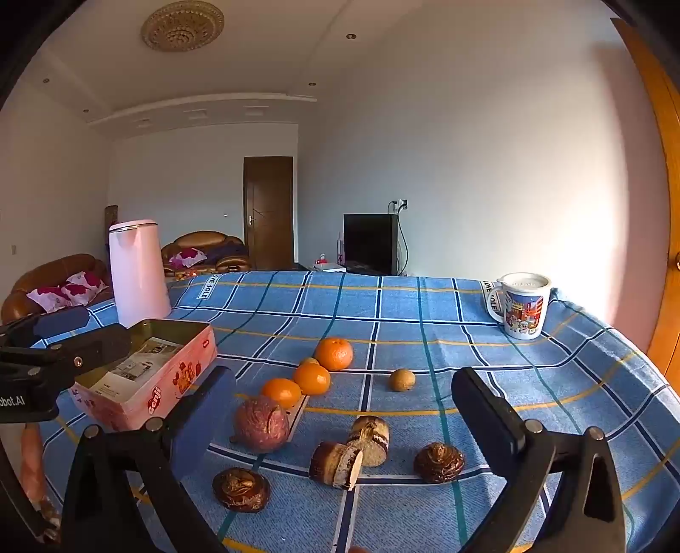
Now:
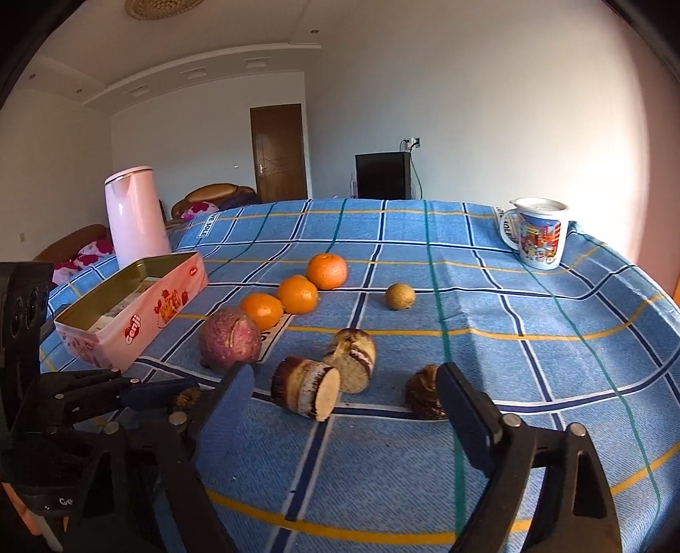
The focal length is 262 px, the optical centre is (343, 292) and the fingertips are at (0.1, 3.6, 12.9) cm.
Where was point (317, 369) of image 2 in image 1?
[349, 452]
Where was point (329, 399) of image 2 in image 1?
[356, 473]
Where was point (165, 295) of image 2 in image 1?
[182, 367]
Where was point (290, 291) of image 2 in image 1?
[306, 376]
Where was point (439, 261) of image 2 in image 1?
[433, 340]
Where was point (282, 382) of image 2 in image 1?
[320, 464]
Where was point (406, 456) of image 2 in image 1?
[420, 512]
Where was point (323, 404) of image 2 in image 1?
[353, 478]
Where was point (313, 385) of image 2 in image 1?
[348, 465]
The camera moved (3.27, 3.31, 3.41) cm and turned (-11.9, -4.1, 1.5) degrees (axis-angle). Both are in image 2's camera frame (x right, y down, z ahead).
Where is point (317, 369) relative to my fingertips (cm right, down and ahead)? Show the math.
In image 1: (349, 452)
Lens distortion: large, but it mostly cancels out here
With the camera's turn undone = (349, 452) rotated by (11.9, 4.1, -1.5) degrees = (370, 385)
Disparity in x = 370 - 317 = 53 px
Pixels from centre = 370 - 343 = 27 px
Depth = (focal length × move right - pixels from centre × move ahead) / disparity = (262 × 3.27 - 27 × 3.41) / 53 = (856.74 - 92.07) / 53 = 764.67 / 53 = 14.4 cm
Right of the camera = (x - centre x) × depth / focal length = (317 - 343) × 14.4 / 262 = -1.4 cm
Down from the camera = (y - centre y) × depth / focal length = (369 - 292) × 14.4 / 262 = 4.2 cm
Offset = (right, down, depth) - fingertips = (-1.4, 4.2, 14.4) - (0.1, 3.6, 12.9) = (-1.5, 0.6, 1.5) cm
Between the fingers? maybe
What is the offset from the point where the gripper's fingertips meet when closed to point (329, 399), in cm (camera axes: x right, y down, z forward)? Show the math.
In image 1: (356, 473)
Lens distortion: too large to triangulate
Depth by eye ≈ 14.4 cm
Right of the camera ≈ -0.8 cm
Down from the camera ≈ 6.2 cm
Offset = (right, down, depth) - fingertips = (-0.8, 6.2, 14.4) - (0.1, 3.6, 12.9) = (-0.9, 2.6, 1.5) cm
Between the fingers? no
